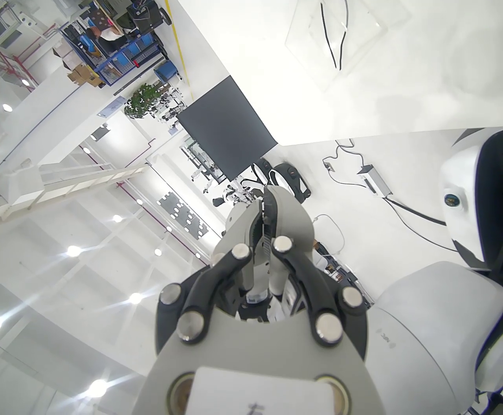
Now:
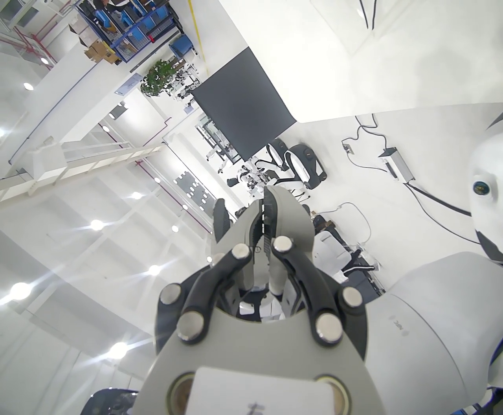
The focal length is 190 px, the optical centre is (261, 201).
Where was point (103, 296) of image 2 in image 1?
[80, 329]
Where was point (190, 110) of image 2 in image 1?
[174, 131]
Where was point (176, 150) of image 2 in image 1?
[160, 171]
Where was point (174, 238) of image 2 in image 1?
[157, 263]
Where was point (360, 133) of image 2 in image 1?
[339, 152]
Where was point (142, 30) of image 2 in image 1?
[127, 55]
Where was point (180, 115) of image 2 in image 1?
[165, 137]
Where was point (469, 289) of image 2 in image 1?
[448, 297]
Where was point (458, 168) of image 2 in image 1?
[428, 182]
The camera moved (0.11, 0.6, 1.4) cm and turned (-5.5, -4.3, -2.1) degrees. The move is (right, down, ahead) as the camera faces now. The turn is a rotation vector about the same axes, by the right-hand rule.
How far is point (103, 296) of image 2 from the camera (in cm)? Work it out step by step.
Same point in image 1: (80, 329)
Lens distortion: too large to triangulate
Depth by eye ≈ 328.7 cm
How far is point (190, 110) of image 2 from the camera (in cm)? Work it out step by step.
Same point in image 1: (174, 131)
Lens distortion: small
Without the rotation = (174, 131) rotated by (5.5, 4.3, 2.1) degrees = (190, 109)
Disparity in y = 109 - 110 = -1 px, too small to triangulate
Depth by eye ≈ 567.3 cm
